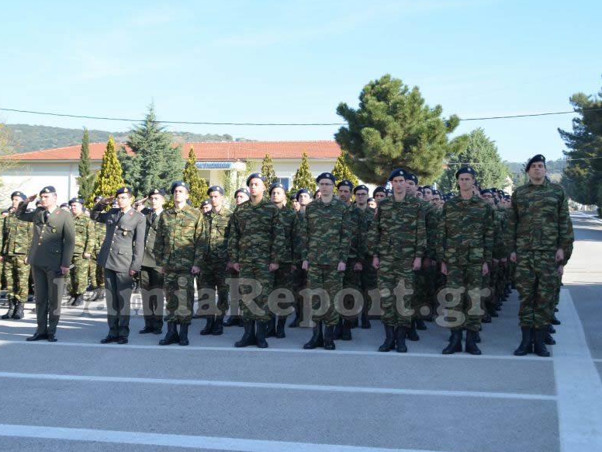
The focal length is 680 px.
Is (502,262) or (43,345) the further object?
(502,262)

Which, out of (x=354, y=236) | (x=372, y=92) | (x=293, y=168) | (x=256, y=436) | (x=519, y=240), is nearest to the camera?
(x=256, y=436)

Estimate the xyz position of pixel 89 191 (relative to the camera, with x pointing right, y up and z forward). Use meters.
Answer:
(-14.61, 2.39, 46.36)

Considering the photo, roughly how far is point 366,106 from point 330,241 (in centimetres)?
2949

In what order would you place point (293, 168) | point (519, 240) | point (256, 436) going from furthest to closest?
point (293, 168) > point (519, 240) > point (256, 436)

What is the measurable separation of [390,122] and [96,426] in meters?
32.2

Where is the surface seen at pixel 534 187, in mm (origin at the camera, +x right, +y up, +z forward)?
(2650, 435, 7828)

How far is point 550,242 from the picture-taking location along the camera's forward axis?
7606 mm

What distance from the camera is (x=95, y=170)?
5194 cm

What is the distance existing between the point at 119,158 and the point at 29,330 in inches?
1243

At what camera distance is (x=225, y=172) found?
5013 centimetres

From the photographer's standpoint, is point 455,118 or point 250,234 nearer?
point 250,234

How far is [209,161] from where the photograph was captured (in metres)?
57.3

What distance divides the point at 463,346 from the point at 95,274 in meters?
7.94

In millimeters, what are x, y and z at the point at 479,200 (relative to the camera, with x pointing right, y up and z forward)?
(2077, 294, 8033)

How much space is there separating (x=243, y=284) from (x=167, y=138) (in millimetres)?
32289

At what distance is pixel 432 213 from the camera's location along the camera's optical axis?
939 centimetres

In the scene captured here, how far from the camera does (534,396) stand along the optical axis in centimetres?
589

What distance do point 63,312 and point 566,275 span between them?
12.5 meters

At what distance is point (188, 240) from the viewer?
8.55m

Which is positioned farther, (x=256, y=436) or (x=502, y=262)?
(x=502, y=262)

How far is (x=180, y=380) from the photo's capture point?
6434mm

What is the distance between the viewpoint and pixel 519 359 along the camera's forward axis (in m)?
7.46
